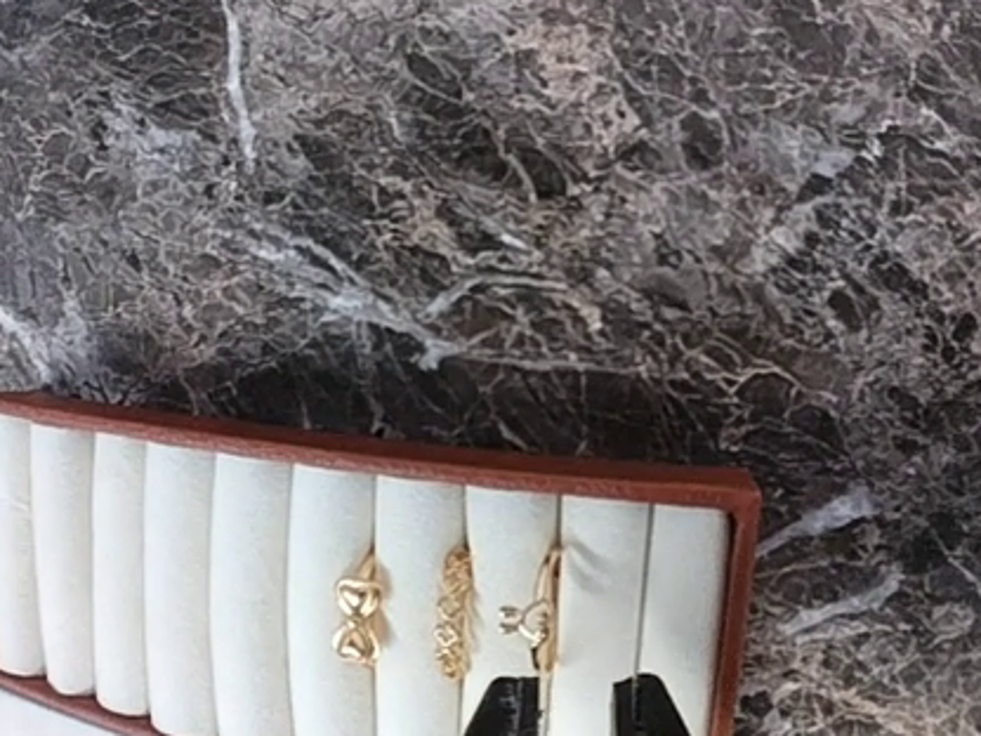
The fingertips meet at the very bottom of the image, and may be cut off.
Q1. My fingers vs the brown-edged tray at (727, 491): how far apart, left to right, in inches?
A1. right by 0.9 in

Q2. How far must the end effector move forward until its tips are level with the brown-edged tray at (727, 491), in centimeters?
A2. 3.1 cm

